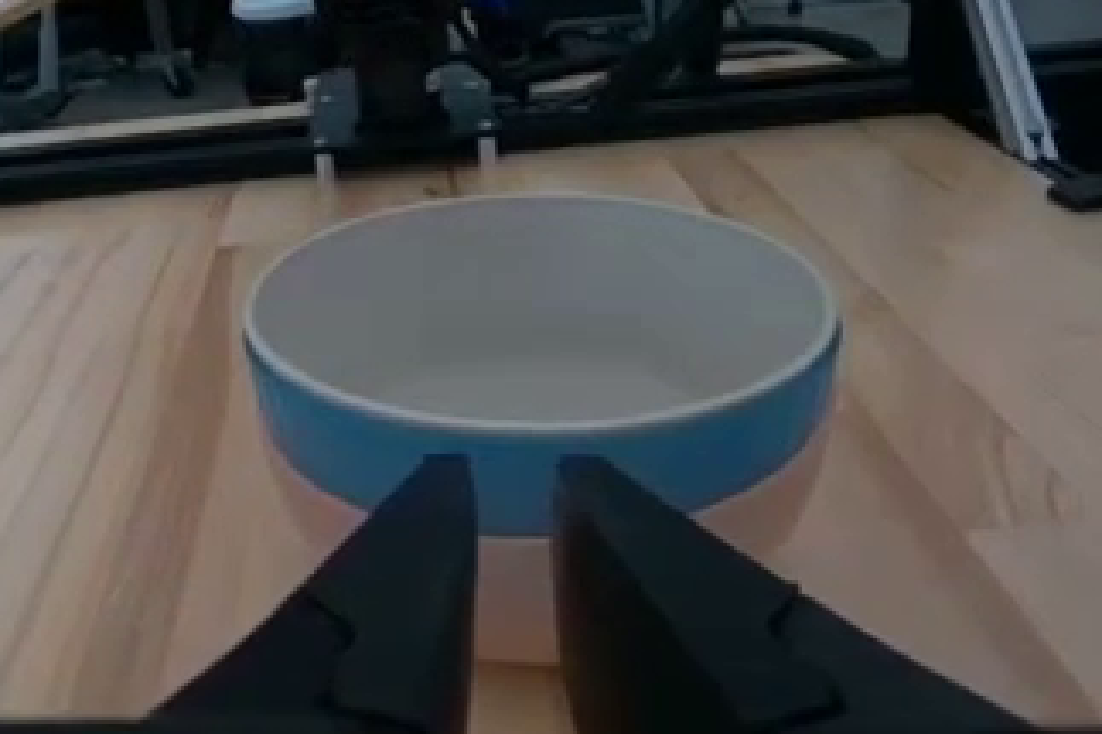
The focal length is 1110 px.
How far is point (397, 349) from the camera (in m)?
0.385
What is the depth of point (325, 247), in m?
0.363
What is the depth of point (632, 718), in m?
0.079
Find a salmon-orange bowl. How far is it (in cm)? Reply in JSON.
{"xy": [516, 332], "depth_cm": 39.7}
